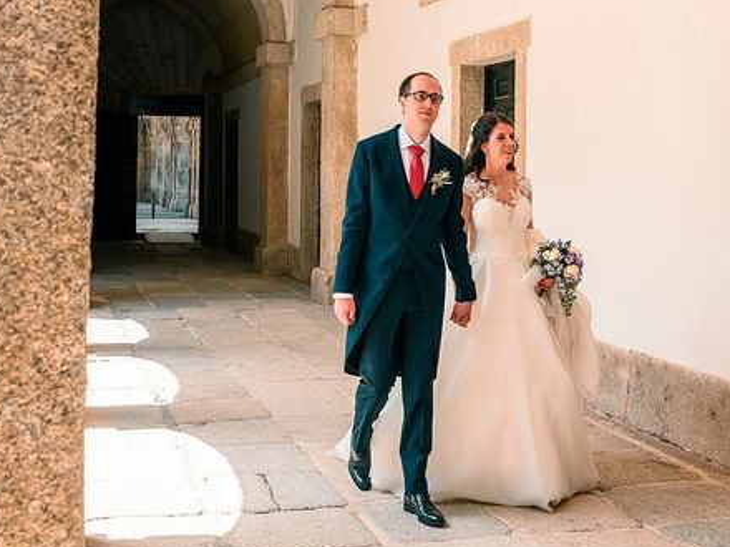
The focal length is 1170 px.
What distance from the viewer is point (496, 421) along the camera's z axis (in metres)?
4.78

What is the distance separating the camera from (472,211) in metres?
5.05

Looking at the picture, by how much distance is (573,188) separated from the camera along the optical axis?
24.3ft

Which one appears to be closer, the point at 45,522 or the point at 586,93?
the point at 45,522

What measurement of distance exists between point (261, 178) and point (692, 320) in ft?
34.2

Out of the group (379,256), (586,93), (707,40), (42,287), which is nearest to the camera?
(42,287)

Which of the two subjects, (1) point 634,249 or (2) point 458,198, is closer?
(2) point 458,198

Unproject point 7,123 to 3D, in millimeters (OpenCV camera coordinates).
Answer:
(-358, -150, 1172)

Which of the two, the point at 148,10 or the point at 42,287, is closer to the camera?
the point at 42,287

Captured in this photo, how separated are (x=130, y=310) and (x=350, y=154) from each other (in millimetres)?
2770

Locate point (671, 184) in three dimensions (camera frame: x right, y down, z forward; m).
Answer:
(1.61, -0.46, 6.18)

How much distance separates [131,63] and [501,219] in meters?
19.2

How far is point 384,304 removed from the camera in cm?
448

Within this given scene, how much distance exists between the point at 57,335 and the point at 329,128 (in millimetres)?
11325

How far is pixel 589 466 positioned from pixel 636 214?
2.04 meters

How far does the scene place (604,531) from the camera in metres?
4.40

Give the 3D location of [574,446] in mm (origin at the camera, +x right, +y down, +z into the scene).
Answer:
(887, 733, 4926)

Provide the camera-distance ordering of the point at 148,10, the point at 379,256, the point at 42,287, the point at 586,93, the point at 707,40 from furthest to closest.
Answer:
the point at 148,10, the point at 586,93, the point at 707,40, the point at 379,256, the point at 42,287

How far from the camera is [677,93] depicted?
6.09 m

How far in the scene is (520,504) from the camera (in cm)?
472

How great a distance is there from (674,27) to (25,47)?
5.43 meters

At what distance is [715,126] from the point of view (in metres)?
5.74

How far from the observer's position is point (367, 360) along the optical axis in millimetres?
4581
